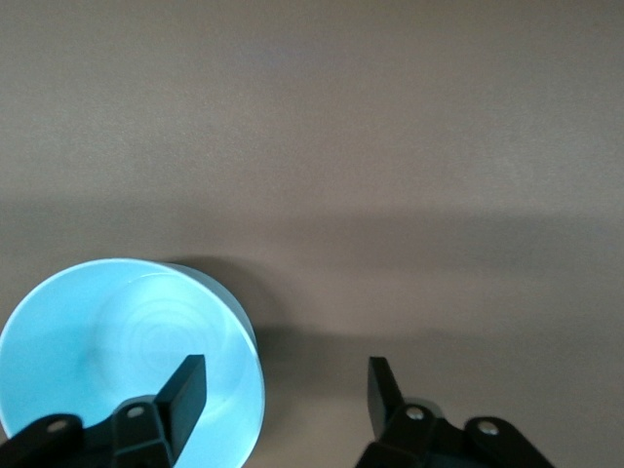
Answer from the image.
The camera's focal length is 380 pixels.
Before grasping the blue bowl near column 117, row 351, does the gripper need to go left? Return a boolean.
true

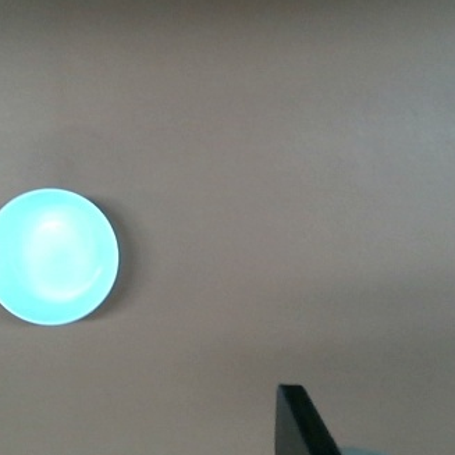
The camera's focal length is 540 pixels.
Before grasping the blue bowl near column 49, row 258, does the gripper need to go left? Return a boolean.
true

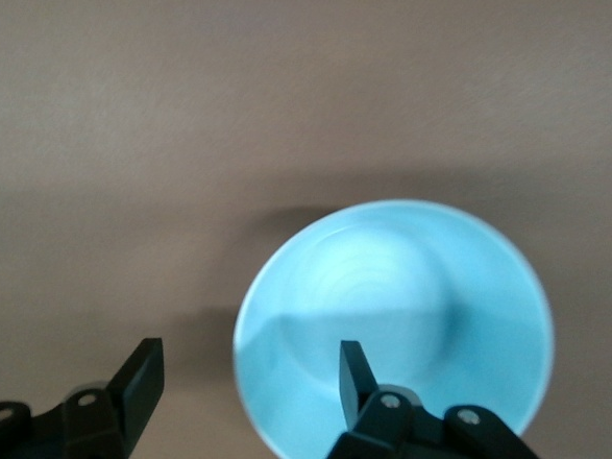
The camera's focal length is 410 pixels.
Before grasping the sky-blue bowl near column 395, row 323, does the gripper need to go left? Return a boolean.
false

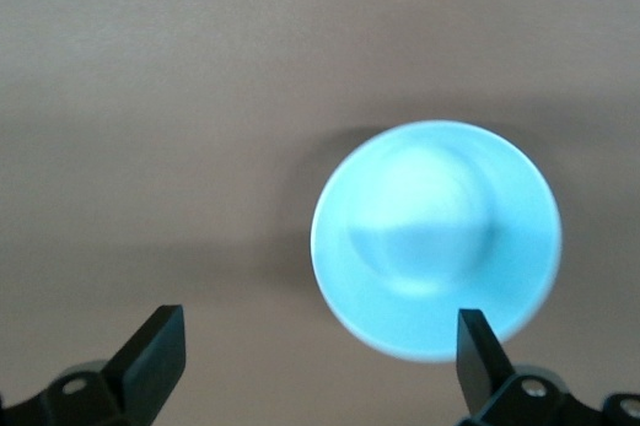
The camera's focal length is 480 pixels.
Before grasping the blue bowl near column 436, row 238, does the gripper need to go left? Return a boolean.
false

